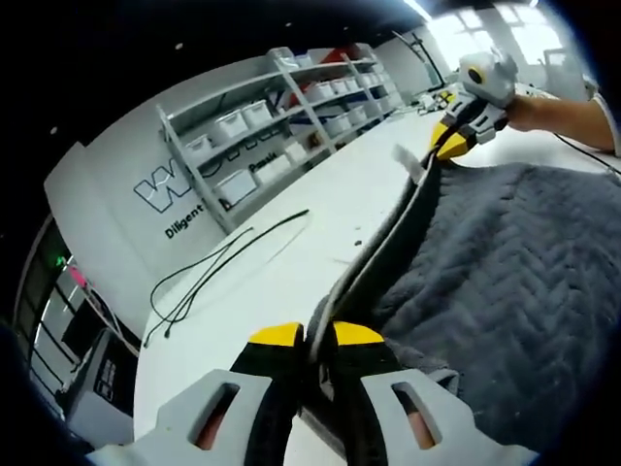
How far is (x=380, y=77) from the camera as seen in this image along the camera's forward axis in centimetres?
316.9

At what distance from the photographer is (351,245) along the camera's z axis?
26.2 centimetres

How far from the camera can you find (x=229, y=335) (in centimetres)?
23.1

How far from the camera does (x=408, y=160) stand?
8.11 inches

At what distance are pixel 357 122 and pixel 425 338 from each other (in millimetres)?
3413

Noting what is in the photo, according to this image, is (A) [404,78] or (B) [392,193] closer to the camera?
(B) [392,193]

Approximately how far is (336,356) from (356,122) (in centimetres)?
343.8

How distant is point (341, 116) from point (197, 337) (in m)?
3.129

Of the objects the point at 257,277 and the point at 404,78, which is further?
the point at 404,78

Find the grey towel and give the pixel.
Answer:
[505, 282]

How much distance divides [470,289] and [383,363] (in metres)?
0.092

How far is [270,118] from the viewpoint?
191.6cm

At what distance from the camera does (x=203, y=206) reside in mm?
2124

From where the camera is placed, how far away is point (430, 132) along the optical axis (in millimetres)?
503

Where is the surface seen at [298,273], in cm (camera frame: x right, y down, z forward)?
(-2.2, 5.5, 27.4)

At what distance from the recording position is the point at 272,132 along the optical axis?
8.551 ft

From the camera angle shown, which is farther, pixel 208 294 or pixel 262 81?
pixel 262 81

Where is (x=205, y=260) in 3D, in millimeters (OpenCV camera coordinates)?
(-371, 97, 625)
